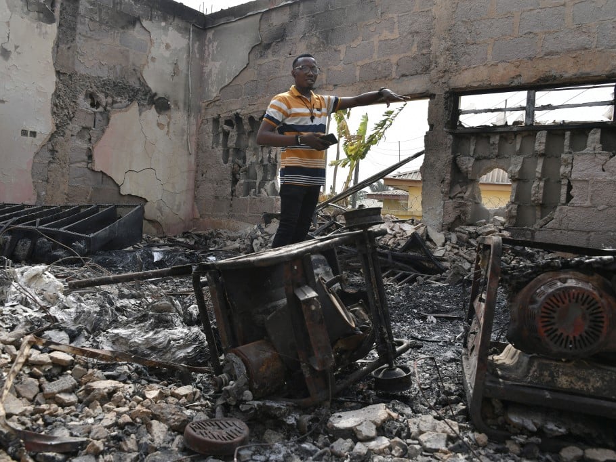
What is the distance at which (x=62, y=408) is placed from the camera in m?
2.28

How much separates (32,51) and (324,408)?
7300 millimetres

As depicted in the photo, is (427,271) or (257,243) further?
(257,243)

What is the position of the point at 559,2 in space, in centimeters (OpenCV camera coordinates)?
(287, -261, 558)

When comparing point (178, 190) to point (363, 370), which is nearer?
point (363, 370)

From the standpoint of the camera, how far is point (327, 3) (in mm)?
7524

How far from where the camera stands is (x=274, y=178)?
8.39 metres

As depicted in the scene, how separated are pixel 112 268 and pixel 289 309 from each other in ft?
12.0

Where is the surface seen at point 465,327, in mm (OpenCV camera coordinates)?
(983, 604, 3069)

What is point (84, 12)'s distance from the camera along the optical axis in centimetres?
777

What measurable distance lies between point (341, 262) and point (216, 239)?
327 centimetres

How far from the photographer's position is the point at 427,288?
16.8 ft

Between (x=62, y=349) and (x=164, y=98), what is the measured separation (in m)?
7.02

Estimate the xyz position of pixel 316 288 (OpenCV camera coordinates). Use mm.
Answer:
(43, 279, 2375)

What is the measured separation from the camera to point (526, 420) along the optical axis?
7.02ft

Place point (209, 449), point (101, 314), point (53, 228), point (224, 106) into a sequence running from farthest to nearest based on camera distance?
point (224, 106), point (53, 228), point (101, 314), point (209, 449)

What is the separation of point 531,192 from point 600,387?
13.5ft

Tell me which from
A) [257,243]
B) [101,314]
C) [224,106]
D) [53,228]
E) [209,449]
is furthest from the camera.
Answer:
[224,106]

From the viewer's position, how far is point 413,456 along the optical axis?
6.61ft

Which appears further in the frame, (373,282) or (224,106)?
(224,106)

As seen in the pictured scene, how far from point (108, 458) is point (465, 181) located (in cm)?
543

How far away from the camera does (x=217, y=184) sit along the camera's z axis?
8934 millimetres

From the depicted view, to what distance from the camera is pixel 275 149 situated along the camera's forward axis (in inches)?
331
